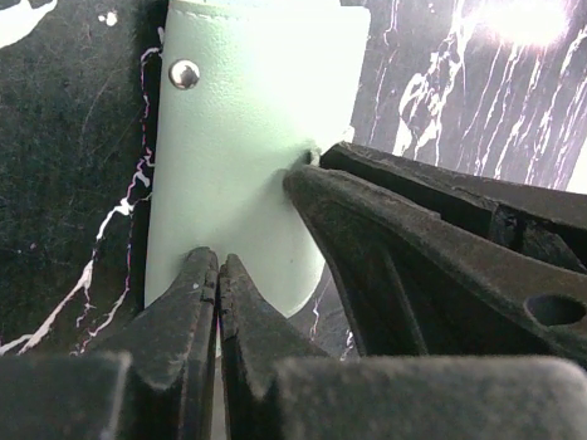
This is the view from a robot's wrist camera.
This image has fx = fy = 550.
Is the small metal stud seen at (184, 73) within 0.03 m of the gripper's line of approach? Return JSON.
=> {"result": false}
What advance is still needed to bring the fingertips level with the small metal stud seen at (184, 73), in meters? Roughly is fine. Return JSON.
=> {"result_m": 0.02}
